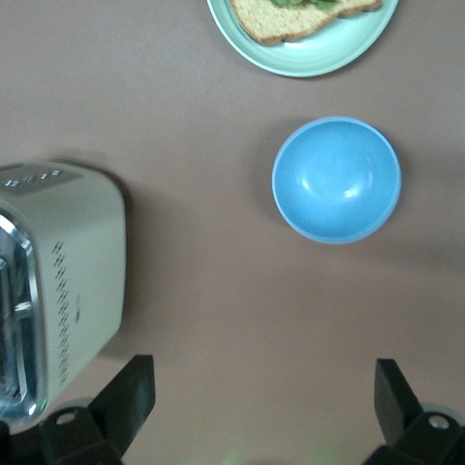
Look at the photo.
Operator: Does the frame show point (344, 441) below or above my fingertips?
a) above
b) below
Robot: b
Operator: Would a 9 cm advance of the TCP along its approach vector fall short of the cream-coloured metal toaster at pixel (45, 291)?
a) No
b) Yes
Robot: b
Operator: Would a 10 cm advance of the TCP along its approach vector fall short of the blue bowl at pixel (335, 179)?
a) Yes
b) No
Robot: a
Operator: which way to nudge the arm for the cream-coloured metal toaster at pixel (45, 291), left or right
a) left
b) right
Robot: a
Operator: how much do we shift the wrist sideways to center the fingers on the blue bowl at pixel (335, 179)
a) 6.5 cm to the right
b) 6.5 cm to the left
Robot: a
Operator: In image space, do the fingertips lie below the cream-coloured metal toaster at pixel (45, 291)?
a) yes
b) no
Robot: a
